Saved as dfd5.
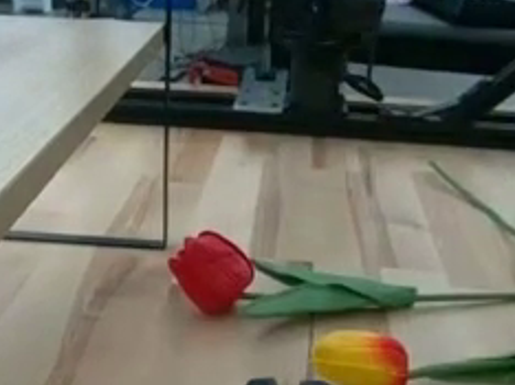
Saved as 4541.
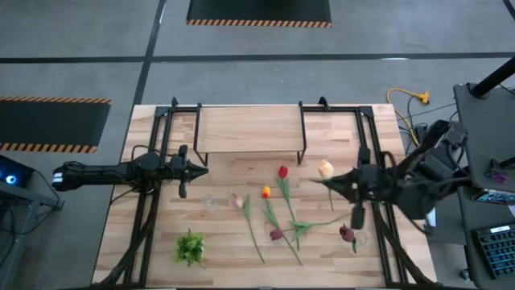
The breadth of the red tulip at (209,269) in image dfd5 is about 4.6 cm.
